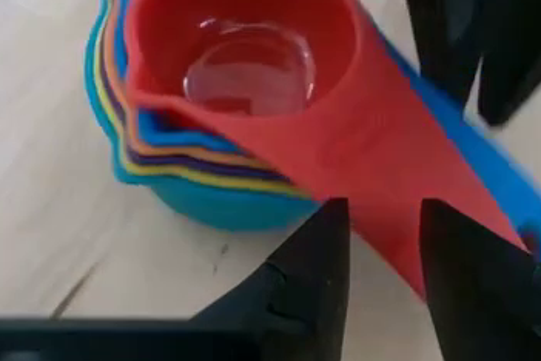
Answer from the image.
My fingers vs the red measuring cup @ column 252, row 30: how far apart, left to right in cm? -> Seen from the wrist camera, the red measuring cup @ column 252, row 30 is offset from the fingertips by 3.6 centimeters left.
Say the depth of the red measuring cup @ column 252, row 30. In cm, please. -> From the viewpoint of this photo, the red measuring cup @ column 252, row 30 is 15.1 centimeters away.
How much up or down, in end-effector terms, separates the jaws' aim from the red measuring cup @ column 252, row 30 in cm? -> In the eye-in-hand camera, the up/down gap between the gripper's aim and the red measuring cup @ column 252, row 30 is 3.5 centimeters up.
